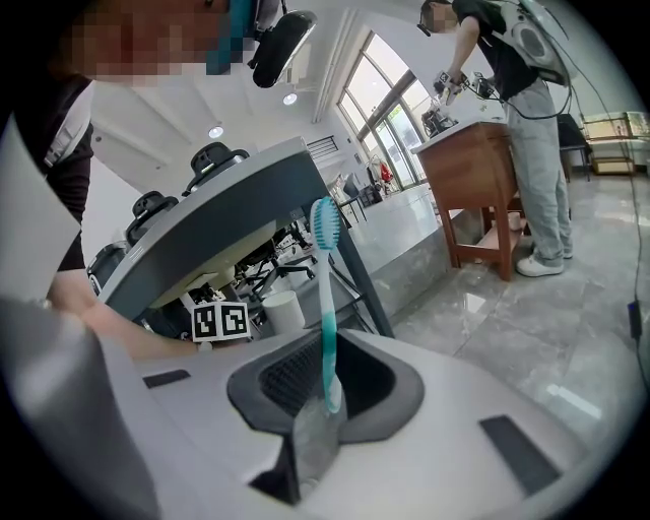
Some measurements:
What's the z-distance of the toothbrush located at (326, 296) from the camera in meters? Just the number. 0.11
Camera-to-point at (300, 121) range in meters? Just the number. 5.04
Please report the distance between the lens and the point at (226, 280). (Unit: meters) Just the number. 0.39
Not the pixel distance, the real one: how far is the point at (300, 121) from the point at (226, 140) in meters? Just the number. 3.02
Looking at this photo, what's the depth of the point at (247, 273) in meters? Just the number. 1.76
